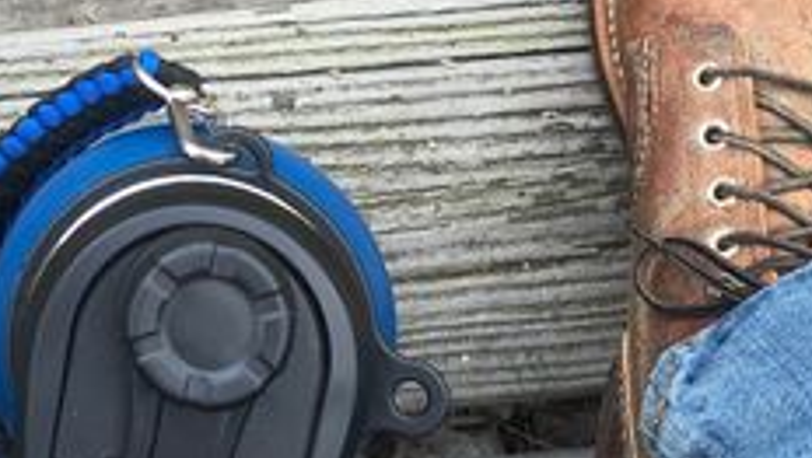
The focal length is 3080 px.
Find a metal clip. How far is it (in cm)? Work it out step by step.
Pixel: (187, 117)
Edges: (134, 57), (229, 166)
Apparent size = √((229 - 134)² + (166 - 57)²) = 145 px
True size ≈ 3.8 cm
Depth = focal length × true size / apparent size = 3080 × 3.8 / 145 = 80.7 cm
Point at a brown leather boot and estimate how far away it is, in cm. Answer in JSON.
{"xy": [740, 71], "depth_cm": 98.6}
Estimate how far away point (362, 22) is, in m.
0.977
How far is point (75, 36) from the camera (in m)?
0.975
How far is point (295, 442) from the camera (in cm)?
77.7
